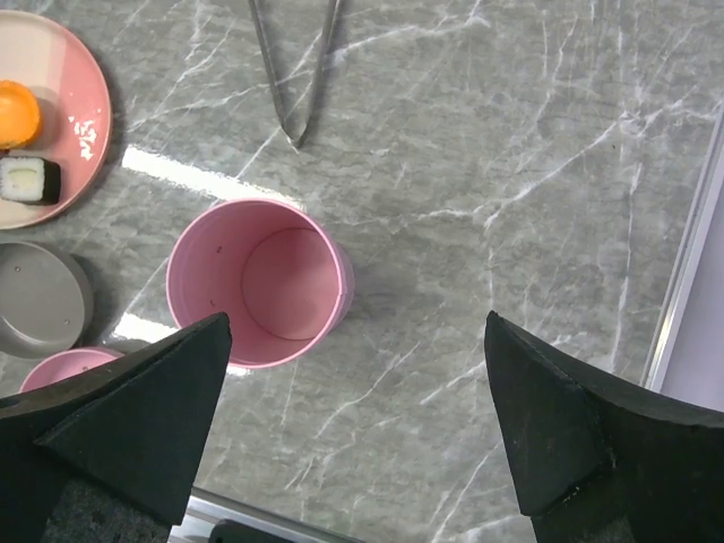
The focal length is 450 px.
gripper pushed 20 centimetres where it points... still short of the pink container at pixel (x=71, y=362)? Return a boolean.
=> False
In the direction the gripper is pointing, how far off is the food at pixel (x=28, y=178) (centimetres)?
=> 23.4 centimetres.
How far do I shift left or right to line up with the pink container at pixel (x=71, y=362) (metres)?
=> 0.265 metres left.
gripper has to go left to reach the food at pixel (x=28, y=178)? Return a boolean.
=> True
